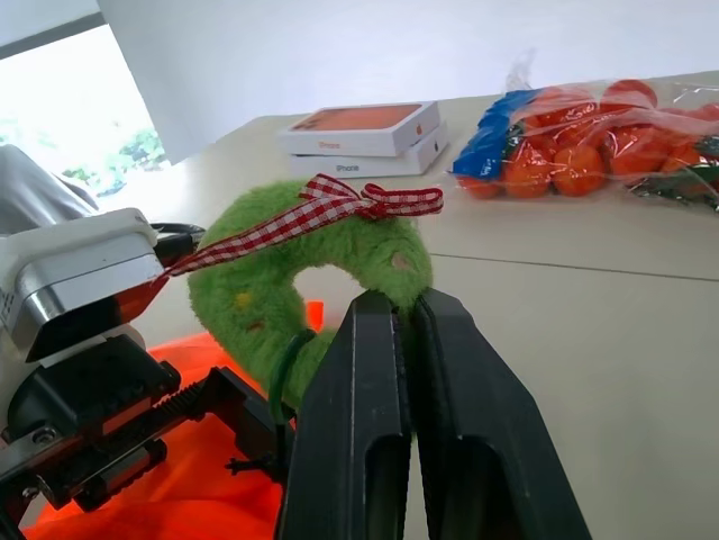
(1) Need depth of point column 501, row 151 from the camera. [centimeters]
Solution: 38.2 cm
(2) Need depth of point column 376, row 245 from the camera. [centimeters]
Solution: 10.0 cm
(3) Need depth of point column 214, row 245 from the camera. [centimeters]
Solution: 11.1 cm
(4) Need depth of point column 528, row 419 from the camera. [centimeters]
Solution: 6.1 cm
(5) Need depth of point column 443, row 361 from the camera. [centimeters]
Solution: 6.8 cm
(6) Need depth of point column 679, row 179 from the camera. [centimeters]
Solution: 31.9 cm
